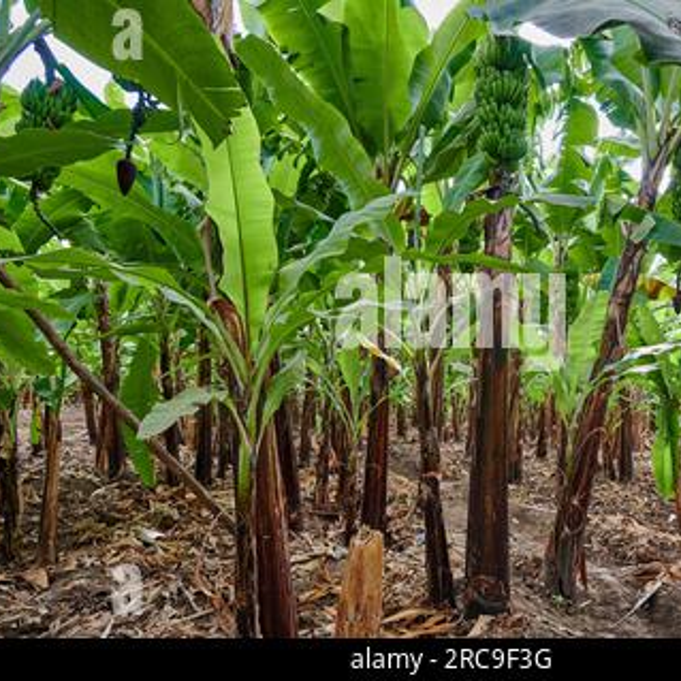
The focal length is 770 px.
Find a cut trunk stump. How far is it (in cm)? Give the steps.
Pixel: (361, 588)
Opposite edges: (355, 637), (370, 530)
Size in the image = sqrt((370 - 355)^2 + (637 - 530)^2) = 108 px
True size: about 48.0 cm
Distance = focal length * true size / size in the image = 770 * 48.0 / 108 = 342.2 cm
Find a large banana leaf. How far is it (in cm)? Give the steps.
Pixel: (244, 220)
Opposite edges: (242, 112), (255, 340)
Size in the image = sqrt((255 - 242)^2 + (340 - 112)^2) = 228 px
True size: about 106.0 cm
Distance = focal length * true size / size in the image = 770 * 106.0 / 228 = 358.0 cm
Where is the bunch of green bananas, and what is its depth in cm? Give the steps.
Pixel: (502, 101)
Opposite edges: (500, 37), (504, 167)
Size in the image = sqrt((504 - 500)^2 + (167 - 37)^2) = 130 px
True size: about 74.0 cm
Distance = focal length * true size / size in the image = 770 * 74.0 / 130 = 438.3 cm
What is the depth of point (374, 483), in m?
5.53
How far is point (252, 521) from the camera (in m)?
3.47
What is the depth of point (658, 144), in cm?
518.2
